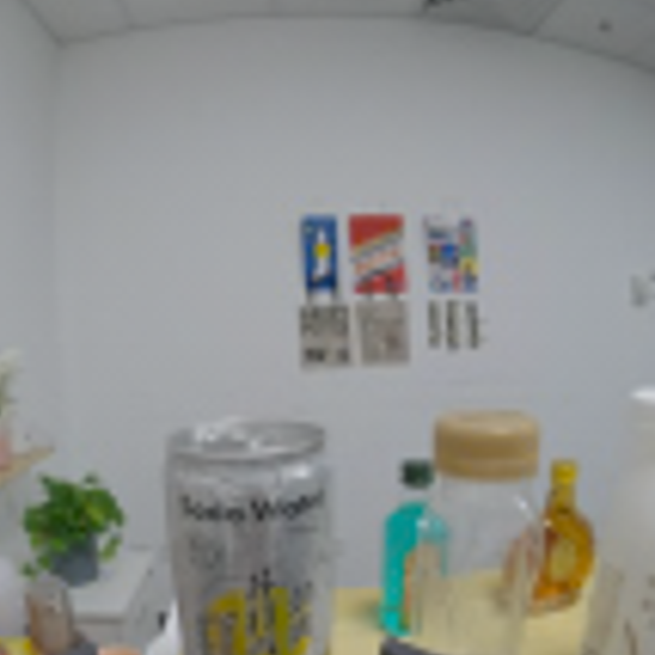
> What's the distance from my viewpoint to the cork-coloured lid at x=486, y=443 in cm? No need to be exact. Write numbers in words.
sixteen centimetres
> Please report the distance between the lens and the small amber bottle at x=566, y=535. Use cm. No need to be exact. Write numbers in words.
twenty-nine centimetres
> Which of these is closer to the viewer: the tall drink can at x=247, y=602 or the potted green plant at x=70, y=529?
the tall drink can
